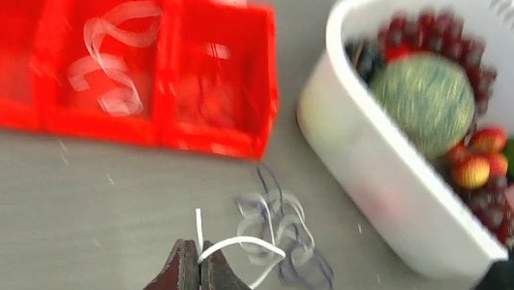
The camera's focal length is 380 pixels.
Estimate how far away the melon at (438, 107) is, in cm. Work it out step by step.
True size ≈ 11.0 cm
Edge pixels: (398, 60), (463, 136)
Size in the image = sqrt((463 - 398)^2 + (136 - 60)^2) = 100 px
Depth = focal length * true size / size in the image = 380 * 11.0 / 100 = 41.8 cm
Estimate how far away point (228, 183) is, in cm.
45.2
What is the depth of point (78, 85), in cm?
45.0
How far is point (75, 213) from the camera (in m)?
0.407
